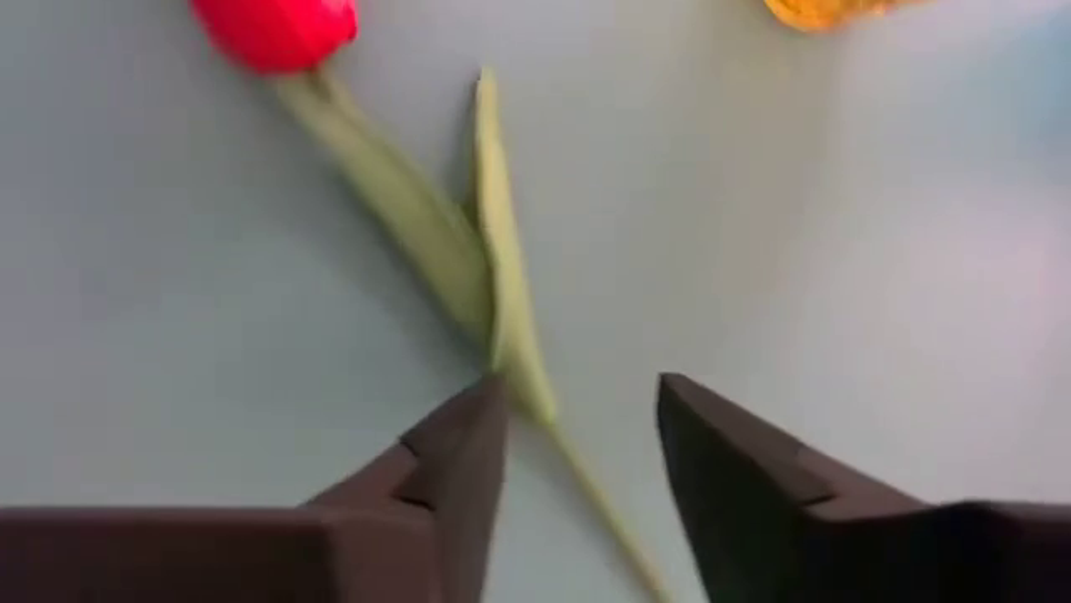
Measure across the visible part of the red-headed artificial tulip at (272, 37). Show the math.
Actual span ≈ 3.2 cm
Edges: (210, 37), (355, 37)
Span in pixels = 355 − 210 = 145 px
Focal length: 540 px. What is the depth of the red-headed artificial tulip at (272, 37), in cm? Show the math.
Distance from the camera = focal length × actual span / span in pixels = 540 × 3.2 / 145 = 11.9 cm
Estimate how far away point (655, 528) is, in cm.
20.0
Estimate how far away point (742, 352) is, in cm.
20.5
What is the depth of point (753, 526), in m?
0.069
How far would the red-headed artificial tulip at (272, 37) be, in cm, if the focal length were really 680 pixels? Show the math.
Distance from the camera = focal length × actual span / span in pixels = 680 × 3.2 / 145 = 15.0 cm
